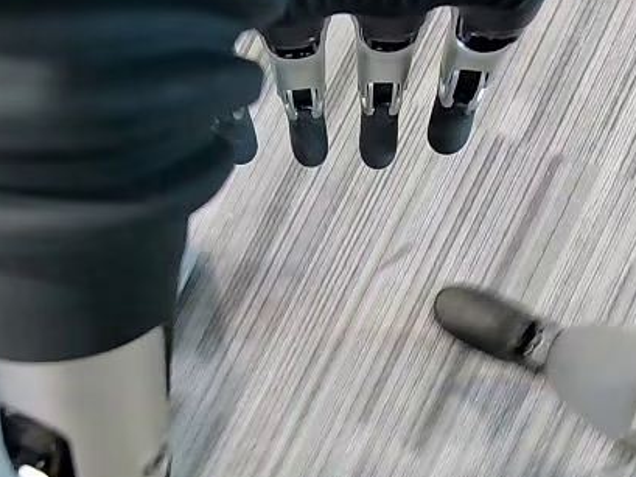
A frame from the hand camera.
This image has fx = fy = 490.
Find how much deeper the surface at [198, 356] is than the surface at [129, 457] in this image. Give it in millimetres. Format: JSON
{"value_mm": 545}
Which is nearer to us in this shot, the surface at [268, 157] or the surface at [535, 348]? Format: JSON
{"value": "surface at [535, 348]"}
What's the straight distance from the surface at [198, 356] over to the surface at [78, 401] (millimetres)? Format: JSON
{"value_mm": 579}
